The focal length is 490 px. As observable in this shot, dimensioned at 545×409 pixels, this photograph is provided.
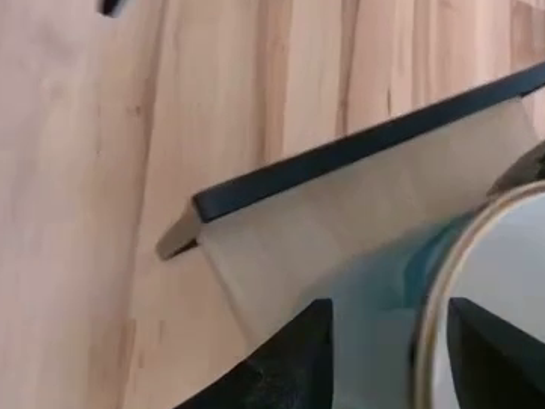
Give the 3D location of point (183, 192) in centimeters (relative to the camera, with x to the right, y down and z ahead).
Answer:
(-6.0, -0.8, 35.6)

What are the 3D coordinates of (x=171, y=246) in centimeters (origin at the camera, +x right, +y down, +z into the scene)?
(-6.2, 2.7, 32.0)

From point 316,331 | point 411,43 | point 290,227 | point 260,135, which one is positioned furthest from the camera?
point 411,43

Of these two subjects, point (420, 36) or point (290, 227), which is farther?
point (420, 36)

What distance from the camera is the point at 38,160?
337 mm

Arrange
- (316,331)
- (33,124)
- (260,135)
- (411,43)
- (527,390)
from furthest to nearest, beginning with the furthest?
1. (411,43)
2. (260,135)
3. (33,124)
4. (316,331)
5. (527,390)

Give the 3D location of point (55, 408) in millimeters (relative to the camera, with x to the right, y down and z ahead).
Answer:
(-129, 123, 309)

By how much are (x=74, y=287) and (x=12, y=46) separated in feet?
0.525

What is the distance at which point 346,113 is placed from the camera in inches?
15.89

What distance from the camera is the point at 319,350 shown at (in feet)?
0.259

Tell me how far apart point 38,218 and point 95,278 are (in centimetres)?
5.1

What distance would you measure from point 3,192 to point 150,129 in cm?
9.7

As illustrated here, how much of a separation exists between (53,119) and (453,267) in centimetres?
30.8

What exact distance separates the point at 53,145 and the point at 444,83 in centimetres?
32.0

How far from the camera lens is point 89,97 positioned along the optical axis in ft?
1.159

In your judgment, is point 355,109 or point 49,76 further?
point 355,109

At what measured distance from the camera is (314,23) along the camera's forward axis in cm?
41.2

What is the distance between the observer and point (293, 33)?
15.93 inches

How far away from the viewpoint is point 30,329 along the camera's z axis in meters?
0.315

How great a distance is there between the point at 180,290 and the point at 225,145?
0.357 ft

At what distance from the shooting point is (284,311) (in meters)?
0.208

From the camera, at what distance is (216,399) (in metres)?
0.063

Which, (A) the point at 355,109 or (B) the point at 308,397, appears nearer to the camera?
(B) the point at 308,397
